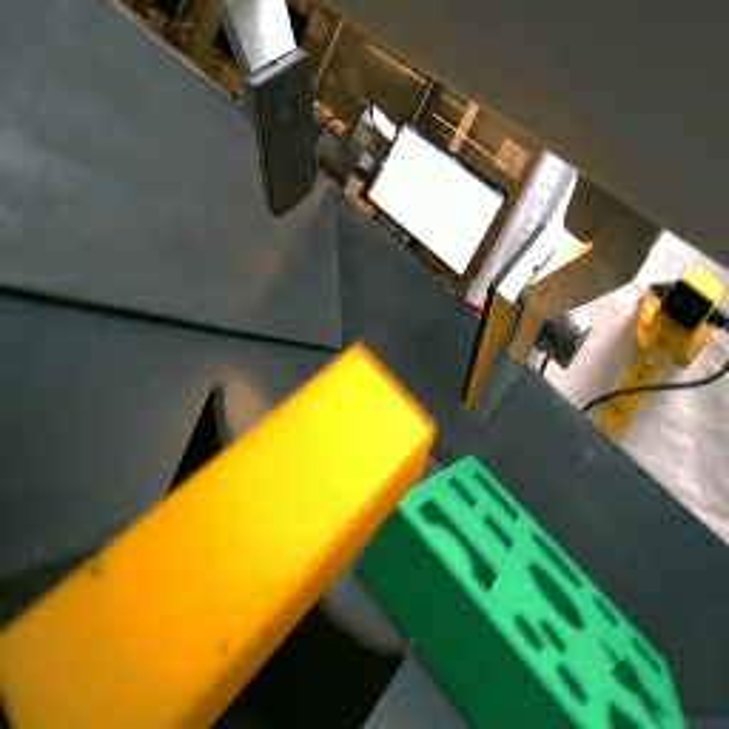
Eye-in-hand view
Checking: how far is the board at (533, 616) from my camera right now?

~308 millimeters

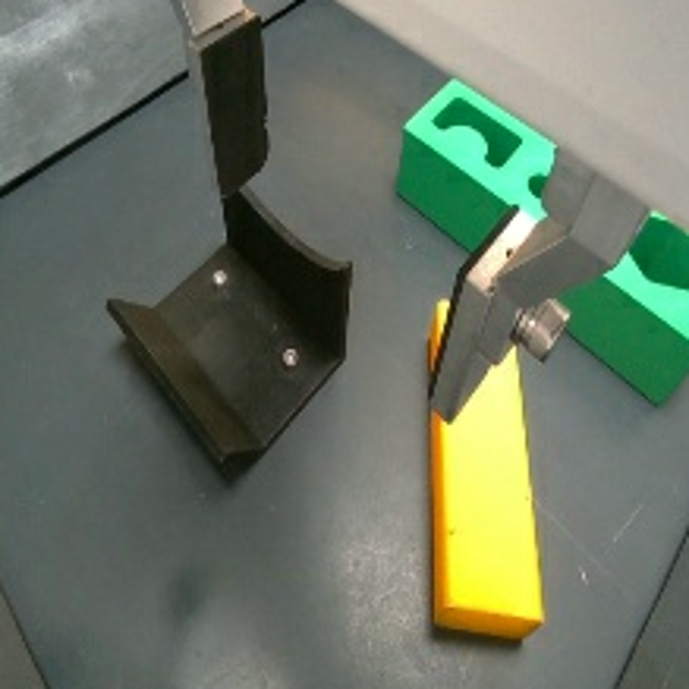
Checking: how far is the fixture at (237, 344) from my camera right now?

~337 millimeters

